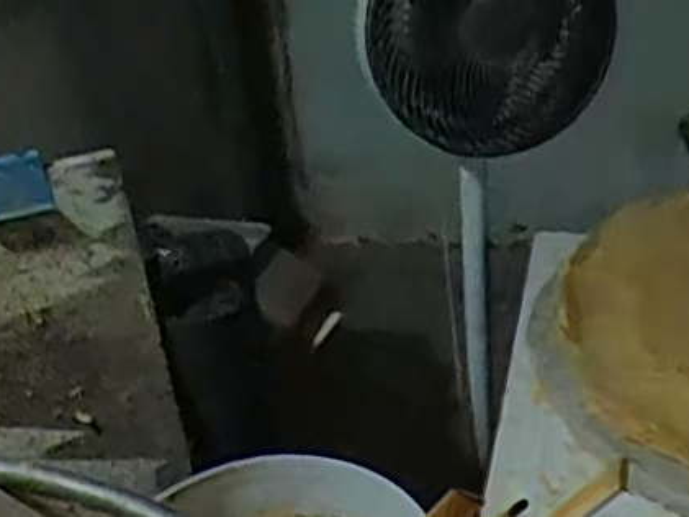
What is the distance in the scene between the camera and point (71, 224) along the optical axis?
2.948ft

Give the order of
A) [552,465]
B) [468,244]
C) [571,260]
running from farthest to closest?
1. [468,244]
2. [571,260]
3. [552,465]

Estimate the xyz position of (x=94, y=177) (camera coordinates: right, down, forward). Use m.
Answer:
(-0.233, -0.075, 0.892)

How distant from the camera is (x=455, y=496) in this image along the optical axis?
73.7 centimetres

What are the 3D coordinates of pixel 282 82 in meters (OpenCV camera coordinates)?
(-0.162, -0.461, 2.486)

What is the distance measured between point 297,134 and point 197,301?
61.71 inches

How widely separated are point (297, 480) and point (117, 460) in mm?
209

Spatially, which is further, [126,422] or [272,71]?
[272,71]

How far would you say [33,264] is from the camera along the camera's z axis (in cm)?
89.4

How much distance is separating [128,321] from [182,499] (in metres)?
0.183

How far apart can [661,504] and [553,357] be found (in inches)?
7.18

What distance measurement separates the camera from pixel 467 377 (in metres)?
1.428

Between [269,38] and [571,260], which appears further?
[269,38]

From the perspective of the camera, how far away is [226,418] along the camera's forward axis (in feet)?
3.707

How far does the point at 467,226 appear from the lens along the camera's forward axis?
4.421ft

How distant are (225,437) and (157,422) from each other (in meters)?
0.152

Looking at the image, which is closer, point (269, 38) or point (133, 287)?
point (133, 287)

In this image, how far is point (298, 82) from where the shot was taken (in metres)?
2.489

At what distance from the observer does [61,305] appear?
2.998 ft

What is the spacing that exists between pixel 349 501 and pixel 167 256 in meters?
0.370

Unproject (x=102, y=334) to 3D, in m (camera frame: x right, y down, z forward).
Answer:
(-0.237, 0.074, 0.937)

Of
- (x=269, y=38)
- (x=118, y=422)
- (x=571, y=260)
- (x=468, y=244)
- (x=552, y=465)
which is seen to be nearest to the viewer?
(x=552, y=465)

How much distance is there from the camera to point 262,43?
2.400 metres
